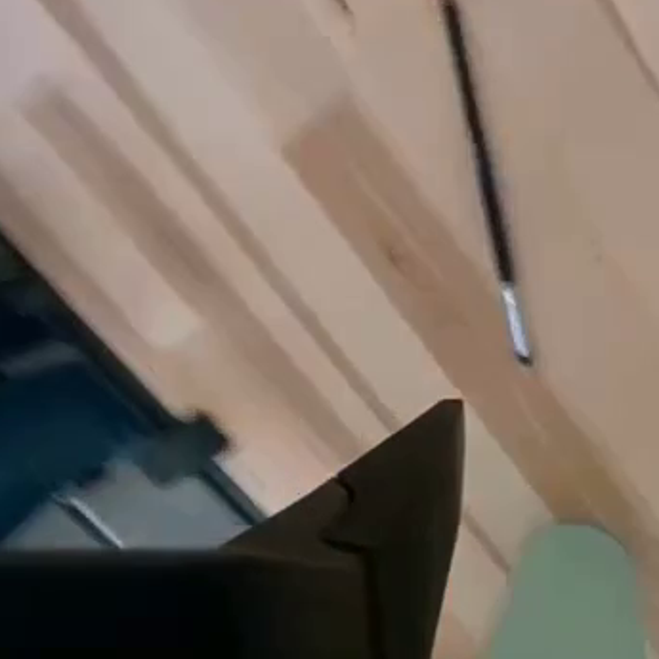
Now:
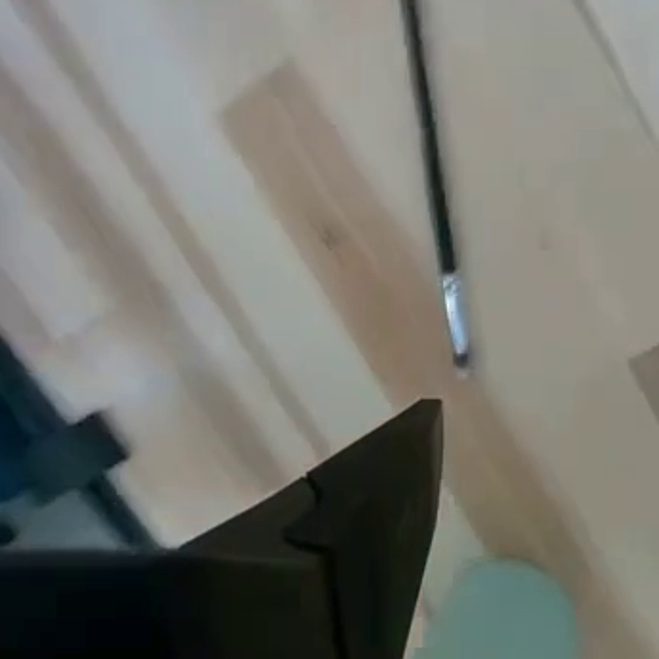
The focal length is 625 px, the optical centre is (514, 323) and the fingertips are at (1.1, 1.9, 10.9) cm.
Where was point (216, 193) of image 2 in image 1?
[286, 218]
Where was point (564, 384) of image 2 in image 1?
[618, 375]
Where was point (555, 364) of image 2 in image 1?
[609, 359]
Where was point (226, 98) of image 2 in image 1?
[288, 130]
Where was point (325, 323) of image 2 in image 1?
[396, 330]
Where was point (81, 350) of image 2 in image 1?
[178, 359]
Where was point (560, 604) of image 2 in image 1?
[623, 563]
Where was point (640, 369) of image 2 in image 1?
out of view
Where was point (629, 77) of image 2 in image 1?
out of view
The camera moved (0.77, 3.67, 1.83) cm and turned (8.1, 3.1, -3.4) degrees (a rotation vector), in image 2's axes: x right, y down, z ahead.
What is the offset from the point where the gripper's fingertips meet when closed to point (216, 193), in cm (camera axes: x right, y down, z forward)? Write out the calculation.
Match in image 1: (286, 218)
Lens distortion: small
Without the rotation = (286, 218) rotated by (-8.1, -3.1, 3.4) degrees = (255, 292)
Disparity in y = 292 - 193 = 99 px
Pixels from centre = 292 - 323 = -31 px
Depth = (focal length * move down - pixels from centre * move ahead) / disparity = (625 * 3.67 - (-31) * 1.83) / 99 = (2293.75 - (-56.73)) / 99 = 2350.48 / 99 = 23.7 cm
Right of the camera = (x - centre x) * depth / focal length = (216 - 514) * 23.7 / 625 = -11.3 cm
Down from the camera = (y - centre y) * depth / focal length = (193 - 323) * 23.7 / 625 = -4.9 cm
From the fingertips = (right, down, depth) - fingertips = (-11.3, -4.9, 23.7) - (1.1, 1.9, 10.9) = (-12.4, -6.8, 12.8) cm
Between the fingers? no
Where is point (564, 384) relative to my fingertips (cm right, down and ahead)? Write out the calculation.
Match in image 1: (618, 375)
Lens distortion: small
Without the rotation = (618, 375) rotated by (-8.1, -3.1, 3.4) degrees = (579, 470)
Disparity in y = 470 - 384 = 86 px
Pixels from centre = 470 - 323 = 147 px
Depth = (focal length * move down - pixels from centre * move ahead) / disparity = (625 * 3.67 - 147 * 1.83) / 86 = (2293.75 - 269.01) / 86 = 2024.74 / 86 = 23.5 cm
Right of the camera = (x - centre x) * depth / focal length = (564 - 514) * 23.5 / 625 = 1.9 cm
Down from the camera = (y - centre y) * depth / focal length = (384 - 323) * 23.5 / 625 = 2.3 cm
From the fingertips = (right, down, depth) - fingertips = (1.9, 2.3, 23.5) - (1.1, 1.9, 10.9) = (0.8, 0.4, 12.6) cm
Between the fingers? no
